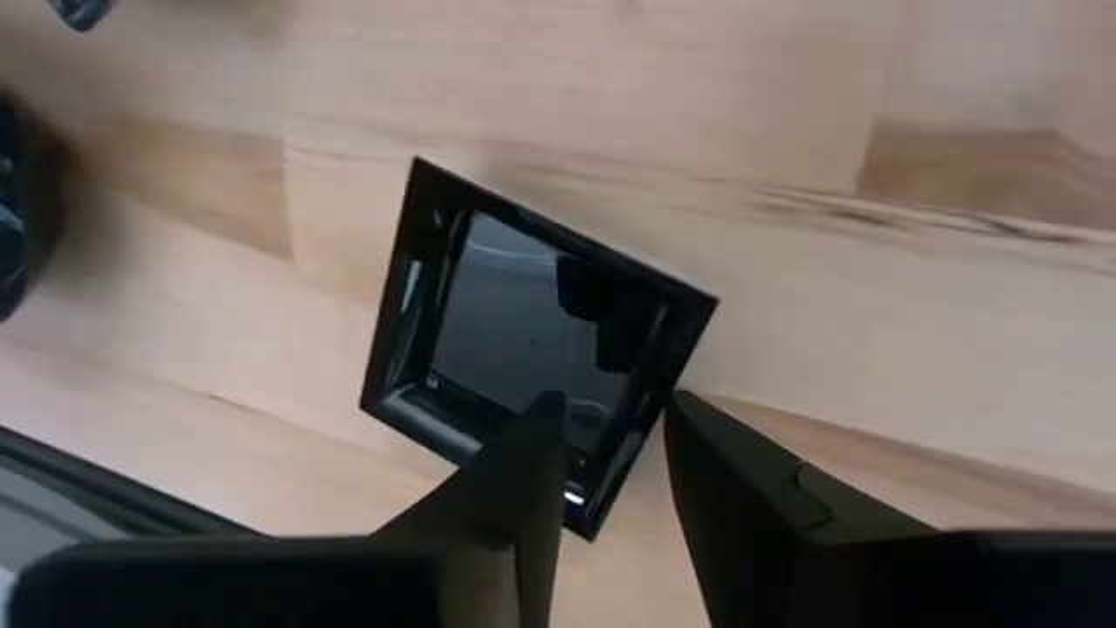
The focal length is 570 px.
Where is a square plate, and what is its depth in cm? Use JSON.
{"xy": [532, 363], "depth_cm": 11.5}
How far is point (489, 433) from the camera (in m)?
0.118
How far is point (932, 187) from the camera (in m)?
0.089
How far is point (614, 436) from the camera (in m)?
0.112
